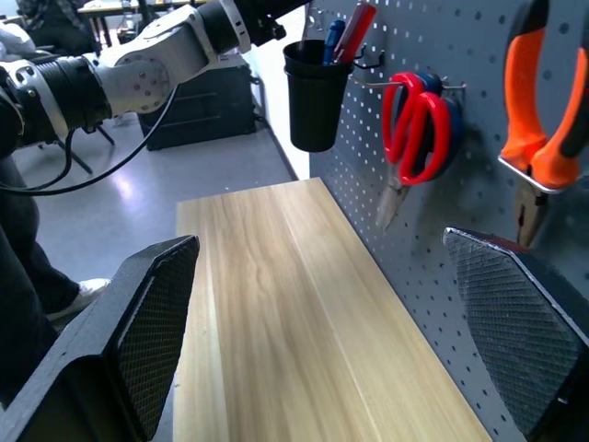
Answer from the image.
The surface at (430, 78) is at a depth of 28.1 cm.
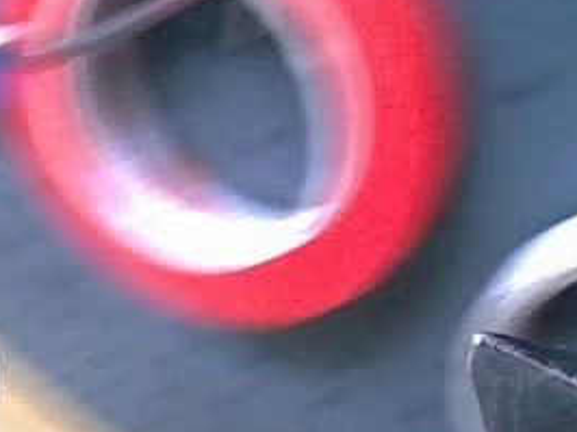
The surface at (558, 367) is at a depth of 8.9 cm.
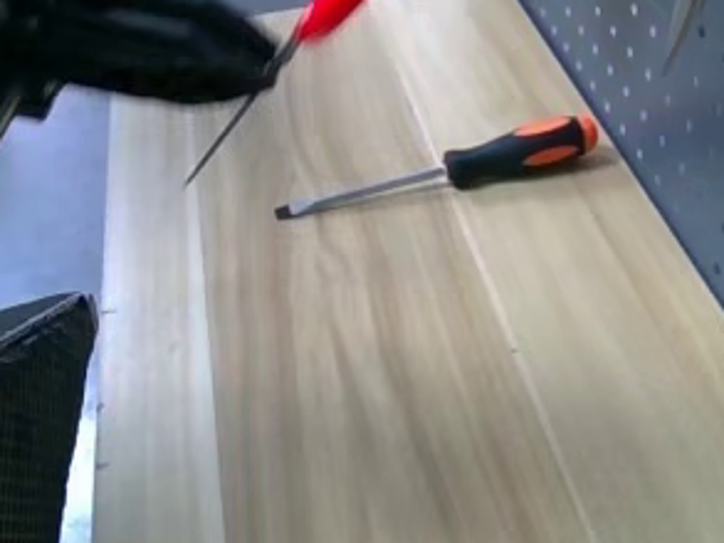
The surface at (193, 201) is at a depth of 53.0 cm.
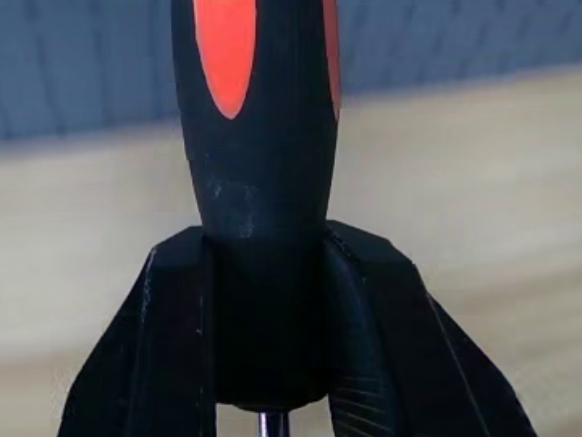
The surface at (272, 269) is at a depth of 8.8 cm.
